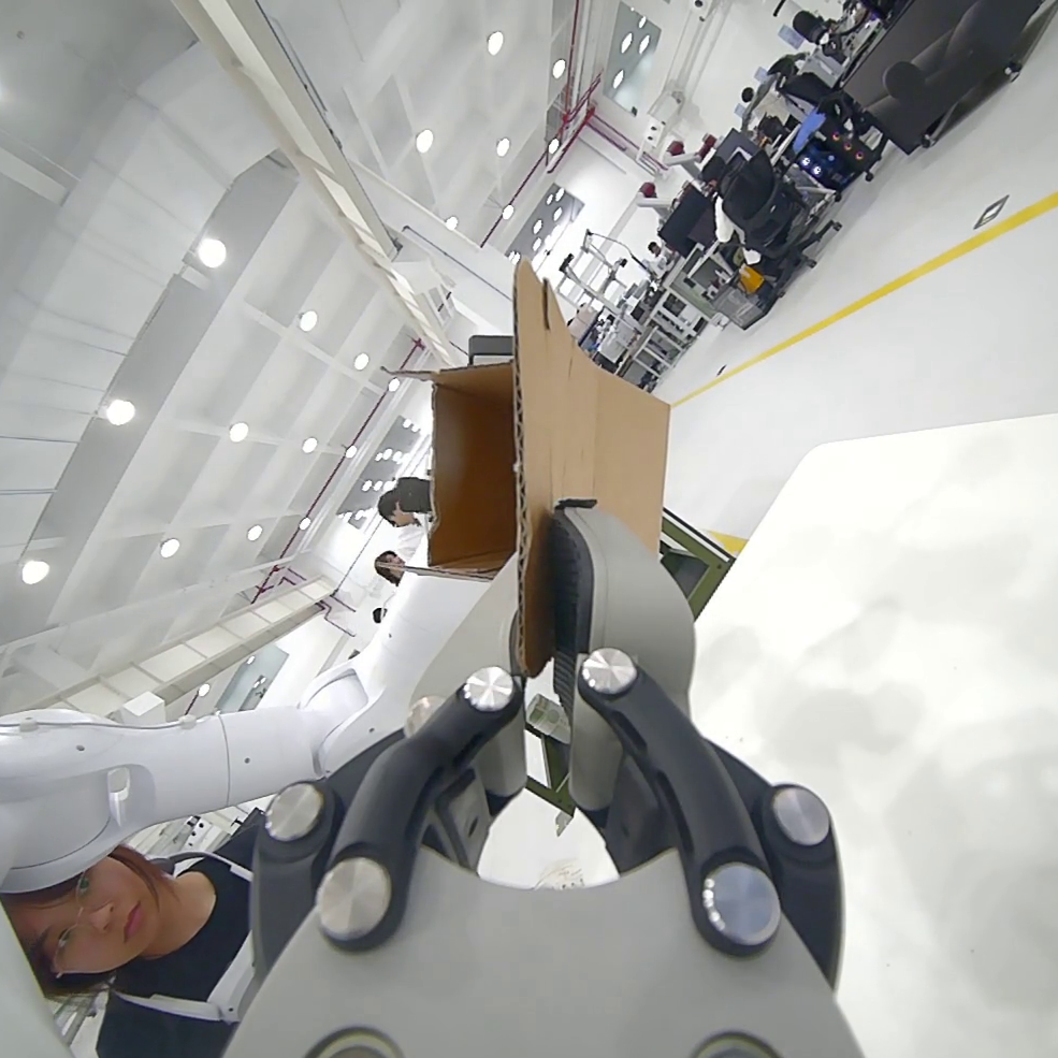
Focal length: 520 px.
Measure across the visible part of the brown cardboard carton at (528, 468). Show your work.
Physical span ~ 10.6 cm
Edges: (430, 565), (620, 379)
Span in pixels = sqrt((620 - 430)**2 + (565 - 379)**2) = 266 px
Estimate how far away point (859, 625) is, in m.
0.421
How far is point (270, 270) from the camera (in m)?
4.214
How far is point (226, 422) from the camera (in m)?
4.595
